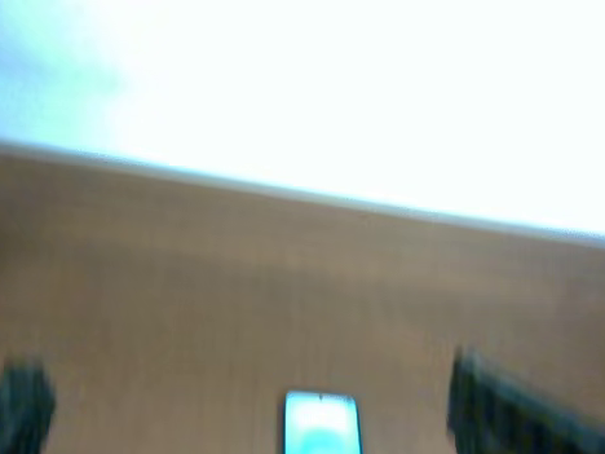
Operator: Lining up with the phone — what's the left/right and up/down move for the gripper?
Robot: 6.6cm to the right / 26.8cm down
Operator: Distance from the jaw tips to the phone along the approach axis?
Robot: approximately 19.9cm
